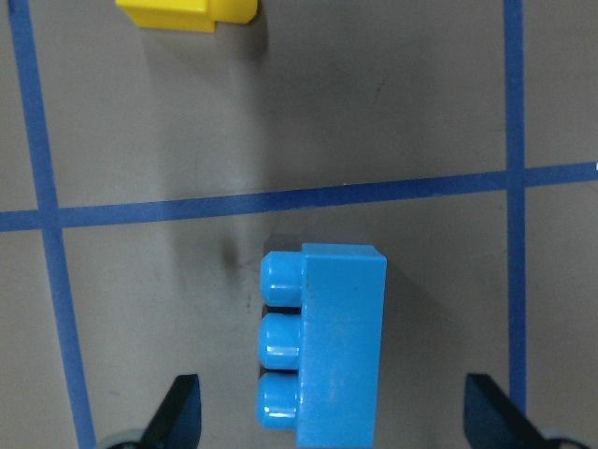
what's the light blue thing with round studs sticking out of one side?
a toy building block
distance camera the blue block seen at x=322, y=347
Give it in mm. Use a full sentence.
The blue block seen at x=322, y=347 appears at a camera distance of 196 mm.
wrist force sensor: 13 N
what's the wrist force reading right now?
13 N
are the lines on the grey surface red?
no, they're dark blue
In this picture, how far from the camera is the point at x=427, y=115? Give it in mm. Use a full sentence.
From the viewpoint of this photo, the point at x=427, y=115 is 216 mm away.
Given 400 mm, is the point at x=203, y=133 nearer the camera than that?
Yes
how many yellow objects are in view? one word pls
One
